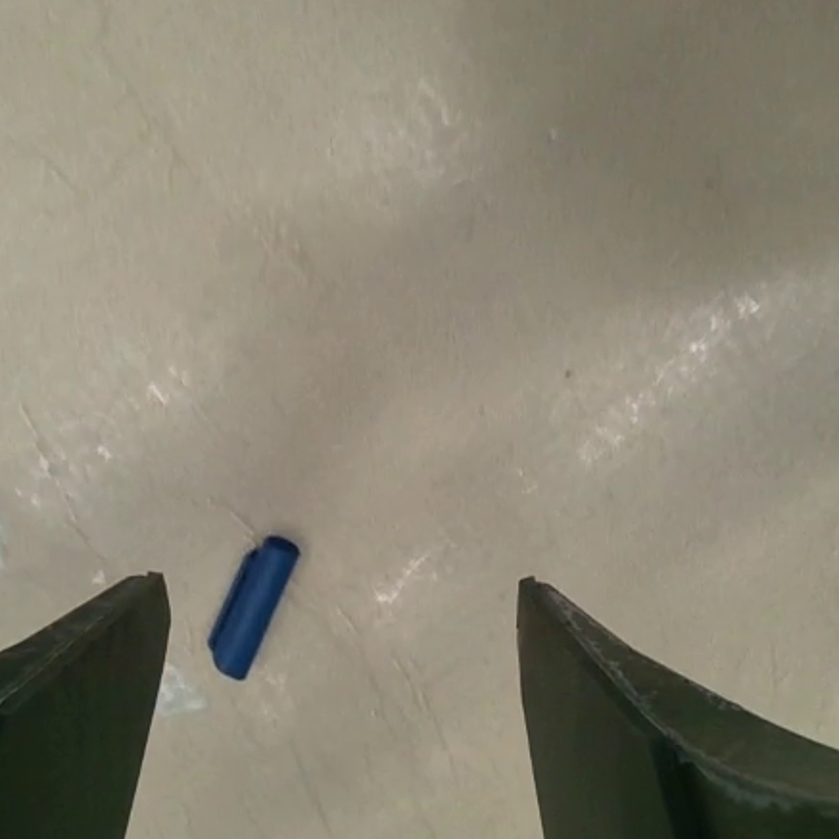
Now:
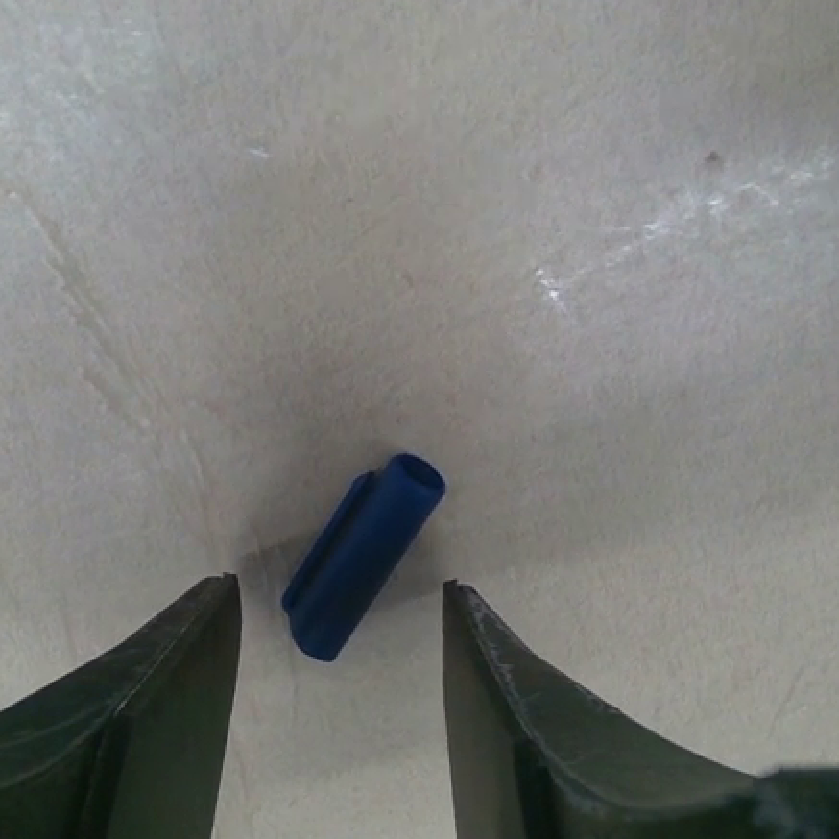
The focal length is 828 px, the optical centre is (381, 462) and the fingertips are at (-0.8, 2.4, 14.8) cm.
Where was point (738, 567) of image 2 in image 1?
[694, 588]
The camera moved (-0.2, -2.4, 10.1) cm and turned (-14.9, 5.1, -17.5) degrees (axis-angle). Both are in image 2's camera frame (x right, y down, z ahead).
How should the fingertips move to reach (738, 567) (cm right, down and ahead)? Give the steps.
Match in image 1: (694, 588)
Lens distortion: small
Corrected for the turn = (694, 588) rotated by (14.9, -5.1, 17.5) degrees = (591, 448)
Disparity in x = 591 - 738 = -147 px
Pixels from centre = 591 - 381 = 210 px
Depth = (focal length * move right - pixels from centre * move ahead) / disparity = (828 * (-0.2) - 210 * 10.1) / (-147) = (-165.6 - 2121) / (-147) = -2286.6 / (-147) = 15.6 cm
Right of the camera = (x - centre x) * depth / focal length = (738 - 381) * 15.6 / 828 = 6.7 cm
Down from the camera = (y - centre y) * depth / focal length = (567 - 462) * 15.6 / 828 = 2.0 cm
From the fingertips = (right, down, depth) - fingertips = (6.7, 2.0, 15.6) - (-0.8, 2.4, 14.8) = (7.5, -0.4, 0.8) cm
Would the fingertips close on that exact spot? no
